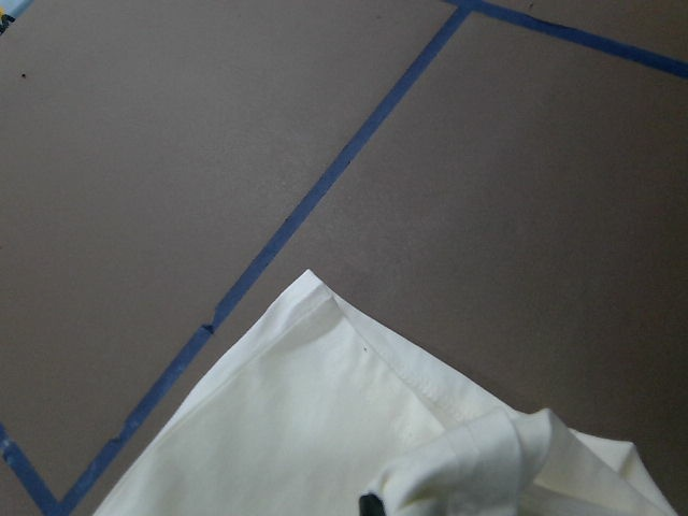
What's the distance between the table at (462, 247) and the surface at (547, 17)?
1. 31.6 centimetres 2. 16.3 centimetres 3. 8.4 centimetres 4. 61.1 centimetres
2
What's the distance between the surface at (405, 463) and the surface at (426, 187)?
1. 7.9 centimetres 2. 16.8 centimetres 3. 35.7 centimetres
2
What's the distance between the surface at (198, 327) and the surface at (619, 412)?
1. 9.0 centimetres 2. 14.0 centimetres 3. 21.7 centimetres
3
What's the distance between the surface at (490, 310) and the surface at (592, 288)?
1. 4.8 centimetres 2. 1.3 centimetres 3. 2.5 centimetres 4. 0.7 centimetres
1
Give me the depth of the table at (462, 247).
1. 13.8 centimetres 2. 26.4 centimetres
2
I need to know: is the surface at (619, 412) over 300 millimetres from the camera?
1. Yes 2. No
2
